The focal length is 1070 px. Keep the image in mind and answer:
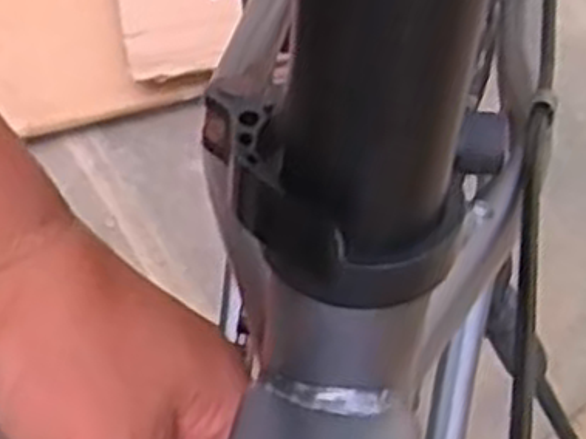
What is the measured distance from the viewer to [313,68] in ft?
0.507

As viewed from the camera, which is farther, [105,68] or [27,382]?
[105,68]

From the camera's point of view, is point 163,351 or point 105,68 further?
point 105,68

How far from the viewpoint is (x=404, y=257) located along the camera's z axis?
177mm

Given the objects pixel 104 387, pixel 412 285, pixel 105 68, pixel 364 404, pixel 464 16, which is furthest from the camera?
pixel 105 68

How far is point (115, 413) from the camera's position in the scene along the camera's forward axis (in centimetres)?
31.3

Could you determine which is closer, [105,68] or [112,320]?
[112,320]

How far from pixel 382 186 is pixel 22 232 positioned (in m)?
0.175

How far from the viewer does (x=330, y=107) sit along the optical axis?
158 mm

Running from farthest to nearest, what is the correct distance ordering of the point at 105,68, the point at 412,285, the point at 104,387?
the point at 105,68 > the point at 104,387 > the point at 412,285

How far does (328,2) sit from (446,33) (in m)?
0.016

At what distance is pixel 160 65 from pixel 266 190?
76.7cm

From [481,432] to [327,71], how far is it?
67.9cm

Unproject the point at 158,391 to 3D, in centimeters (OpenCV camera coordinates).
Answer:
(-4.0, 5.1, 31.7)

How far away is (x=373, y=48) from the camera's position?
147mm

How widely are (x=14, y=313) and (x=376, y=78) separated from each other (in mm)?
192

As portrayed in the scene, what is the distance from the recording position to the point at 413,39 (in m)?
0.144

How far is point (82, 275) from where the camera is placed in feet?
1.047

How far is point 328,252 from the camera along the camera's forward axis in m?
0.169

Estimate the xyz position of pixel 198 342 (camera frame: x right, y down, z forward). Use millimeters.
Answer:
(-29, 38, 336)

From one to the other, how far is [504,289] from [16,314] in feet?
1.148

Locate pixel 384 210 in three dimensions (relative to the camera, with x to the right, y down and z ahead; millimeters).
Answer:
(14, -1, 170)

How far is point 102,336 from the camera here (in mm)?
315
